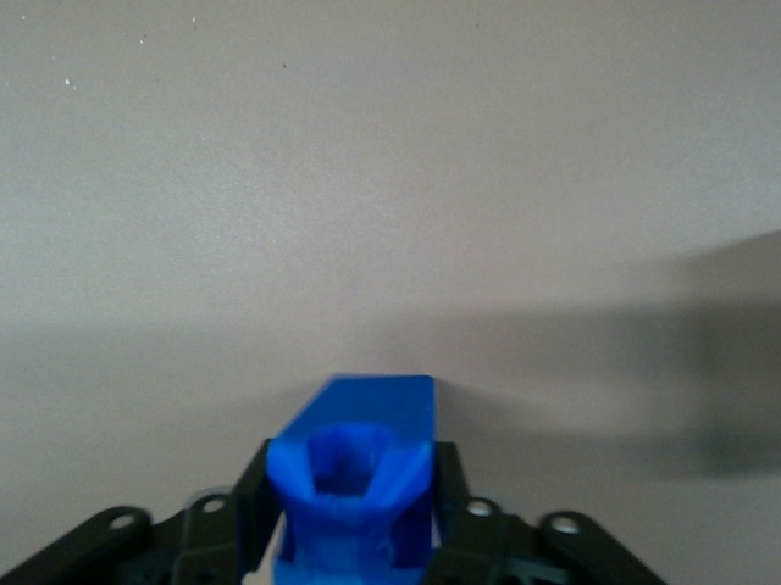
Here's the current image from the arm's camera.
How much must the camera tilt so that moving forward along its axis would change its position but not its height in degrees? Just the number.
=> 83
